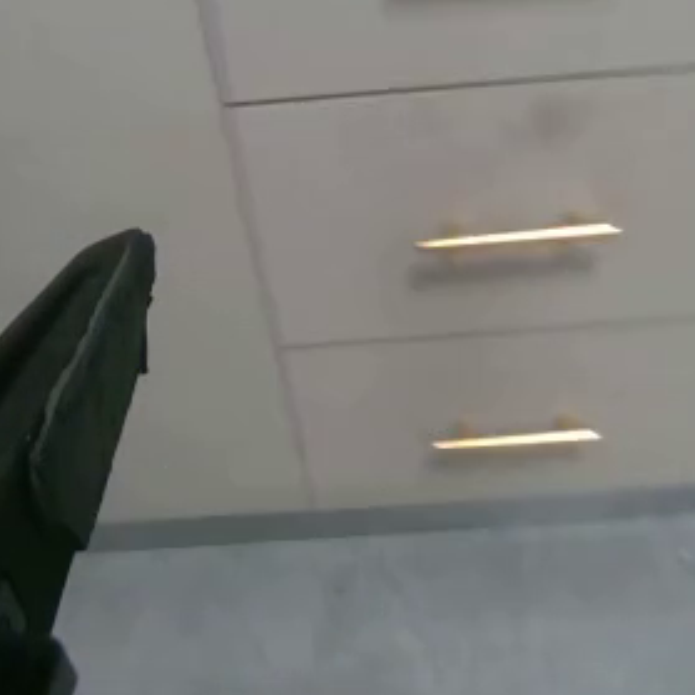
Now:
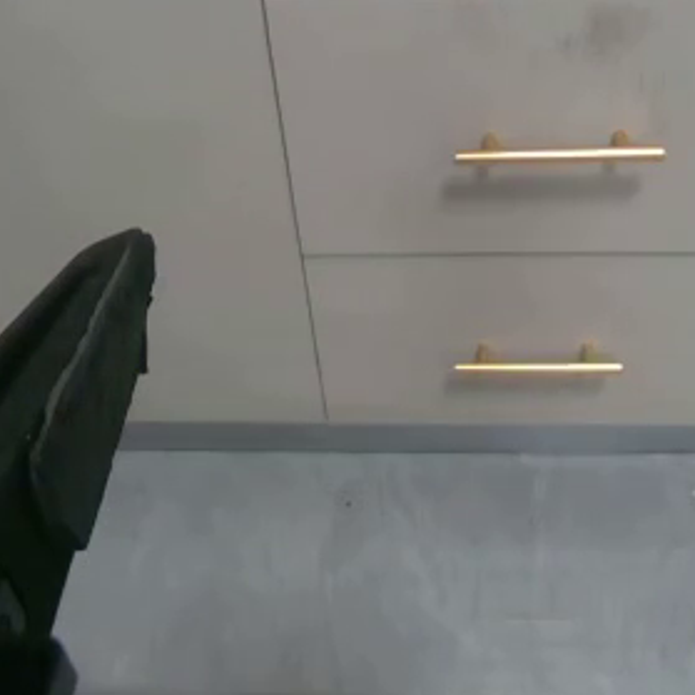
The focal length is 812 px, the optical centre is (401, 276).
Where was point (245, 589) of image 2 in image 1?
[241, 686]
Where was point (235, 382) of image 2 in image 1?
[220, 475]
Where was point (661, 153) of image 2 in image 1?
[614, 230]
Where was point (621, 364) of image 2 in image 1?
[596, 432]
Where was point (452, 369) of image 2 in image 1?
[431, 448]
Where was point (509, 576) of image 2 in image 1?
[504, 653]
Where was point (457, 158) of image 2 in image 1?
[420, 246]
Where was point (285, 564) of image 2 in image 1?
[279, 657]
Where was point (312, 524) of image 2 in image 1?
[305, 614]
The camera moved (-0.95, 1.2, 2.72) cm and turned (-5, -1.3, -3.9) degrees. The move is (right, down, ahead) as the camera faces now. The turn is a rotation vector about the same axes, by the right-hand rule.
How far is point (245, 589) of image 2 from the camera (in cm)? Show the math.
Same point in image 1: (241, 686)
Lens distortion: small
With the camera's turn undone = (241, 686) rotated by (5, 1.3, 3.9) degrees = (242, 589)
Shift in x = 242 − 245 = -3 px, too small to triangulate
Estimated depth ≈ 77.5 cm
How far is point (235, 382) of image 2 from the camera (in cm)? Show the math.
Same point in image 1: (220, 475)
Lens distortion: small
With the camera's turn undone = (220, 475) rotated by (5, 1.3, 3.9) degrees = (232, 389)
Shift in y = 389 − 382 = 7 px, too small to triangulate
Estimated depth ≈ 82.2 cm
